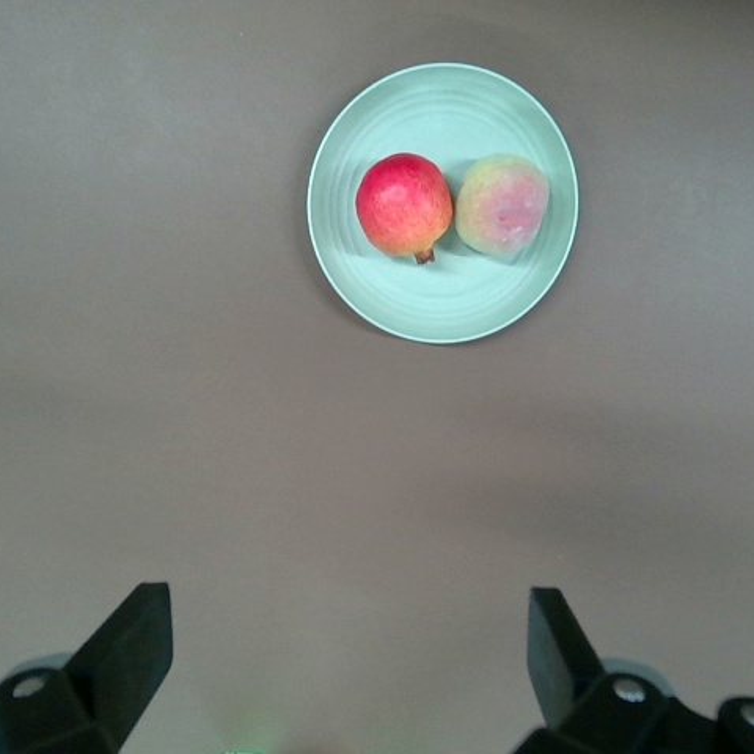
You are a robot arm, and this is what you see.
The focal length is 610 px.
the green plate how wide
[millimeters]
225 mm.
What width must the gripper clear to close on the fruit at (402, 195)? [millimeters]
76 mm.
